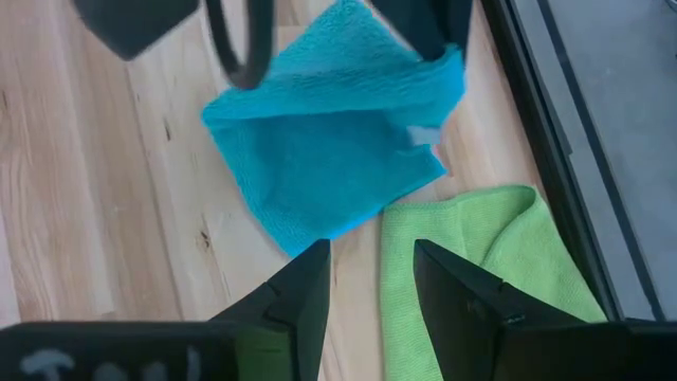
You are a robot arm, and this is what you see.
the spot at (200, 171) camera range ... 23.1cm
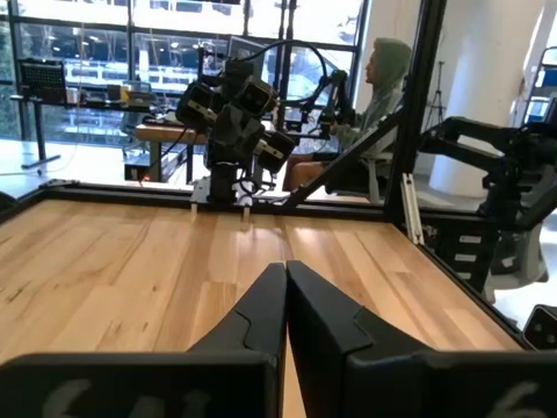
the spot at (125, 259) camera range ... 52.6cm
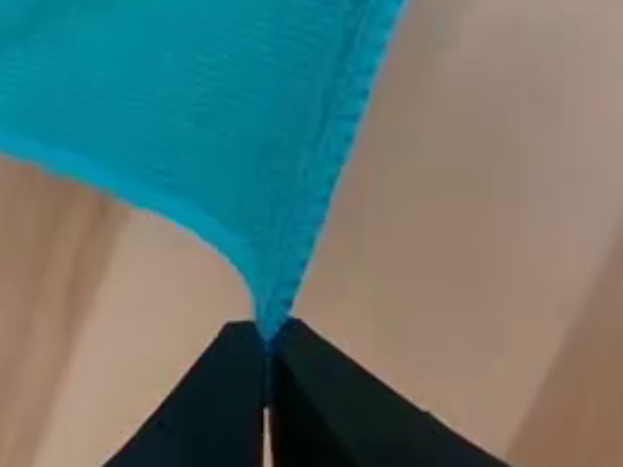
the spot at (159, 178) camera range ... 14.2cm
